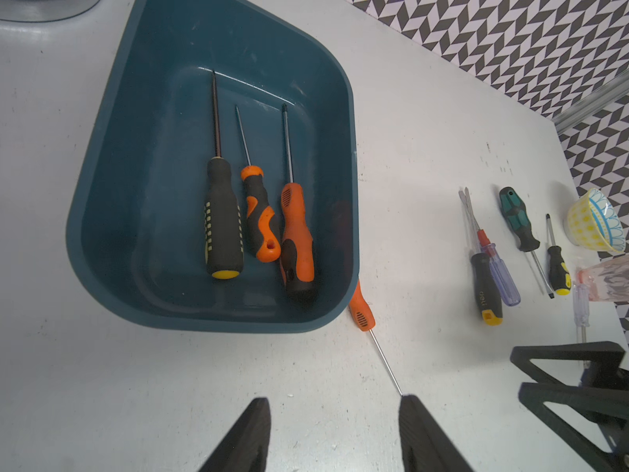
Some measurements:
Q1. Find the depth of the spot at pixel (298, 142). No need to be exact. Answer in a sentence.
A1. From the lens, the spot at pixel (298, 142) is about 0.29 m away.

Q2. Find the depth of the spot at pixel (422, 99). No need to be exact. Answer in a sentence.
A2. From the lens, the spot at pixel (422, 99) is about 0.45 m away.

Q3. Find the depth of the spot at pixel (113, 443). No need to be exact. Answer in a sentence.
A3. From the lens, the spot at pixel (113, 443) is about 0.16 m away.

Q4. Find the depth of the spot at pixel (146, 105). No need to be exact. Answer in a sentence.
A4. From the lens, the spot at pixel (146, 105) is about 0.21 m away.

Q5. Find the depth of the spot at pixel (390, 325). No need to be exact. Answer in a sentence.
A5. From the lens, the spot at pixel (390, 325) is about 0.27 m away.

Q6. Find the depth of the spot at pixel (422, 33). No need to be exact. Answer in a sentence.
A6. From the lens, the spot at pixel (422, 33) is about 0.49 m away.

